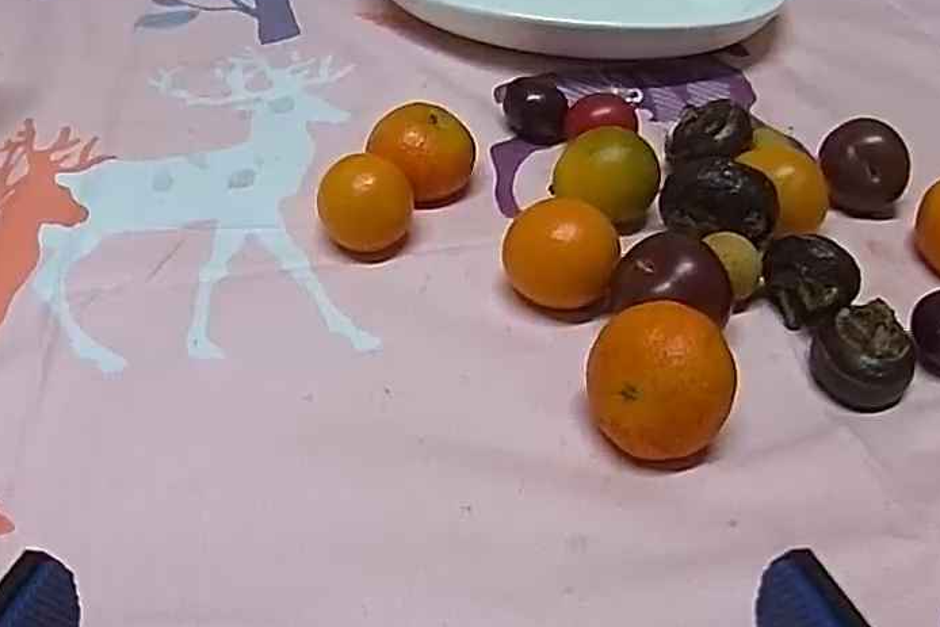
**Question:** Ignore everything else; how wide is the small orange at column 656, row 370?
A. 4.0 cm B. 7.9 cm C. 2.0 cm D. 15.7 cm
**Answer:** A

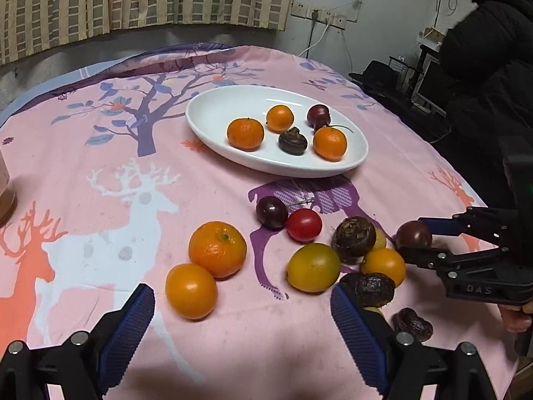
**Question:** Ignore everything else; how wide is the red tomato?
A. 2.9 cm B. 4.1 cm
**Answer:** A

